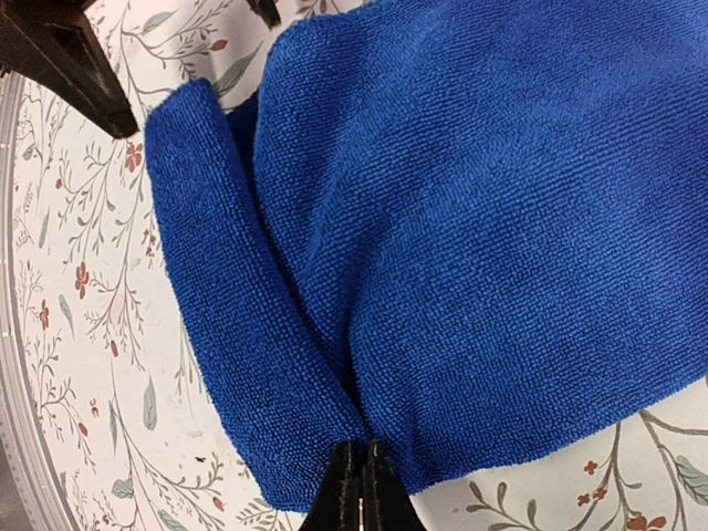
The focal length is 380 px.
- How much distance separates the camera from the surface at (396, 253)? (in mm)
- 92mm
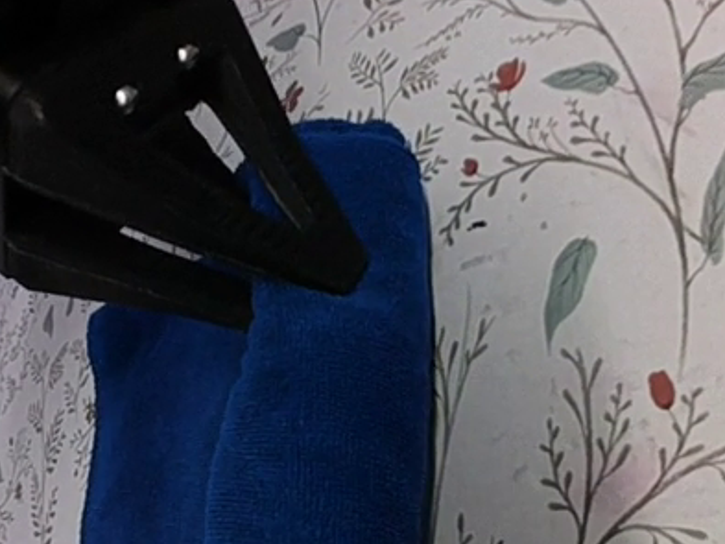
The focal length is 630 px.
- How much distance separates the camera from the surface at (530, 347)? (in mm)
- 142mm
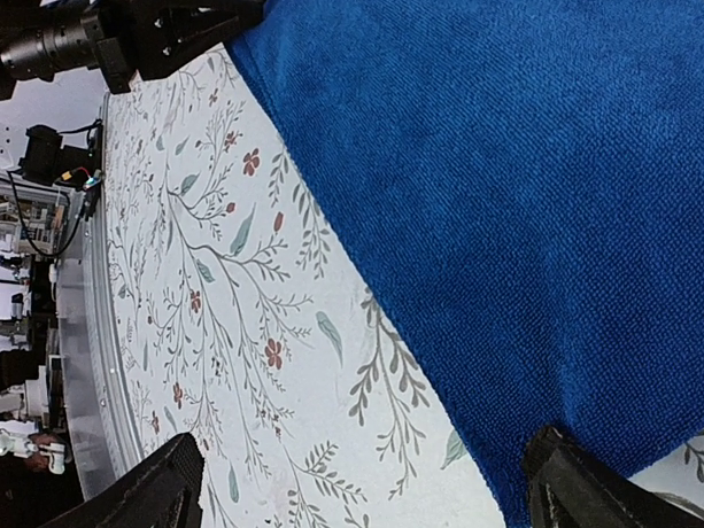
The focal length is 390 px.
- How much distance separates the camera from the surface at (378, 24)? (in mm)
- 136mm
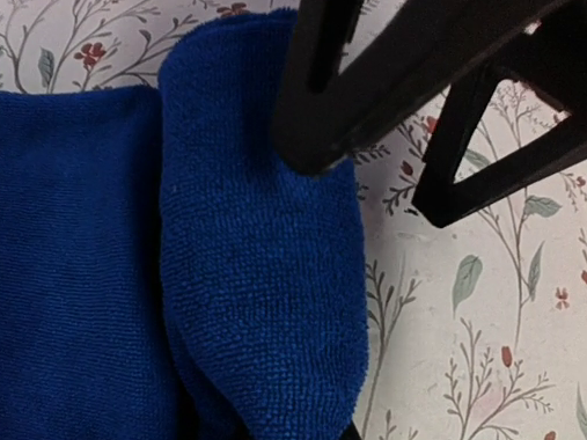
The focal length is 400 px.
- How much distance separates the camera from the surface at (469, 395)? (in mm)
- 123mm
